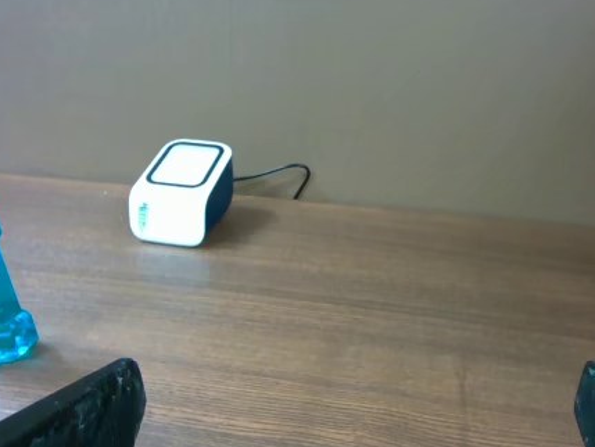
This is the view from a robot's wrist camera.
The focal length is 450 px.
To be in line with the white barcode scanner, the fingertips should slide 20.0 cm to the left.
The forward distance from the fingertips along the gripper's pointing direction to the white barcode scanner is 38.7 cm.
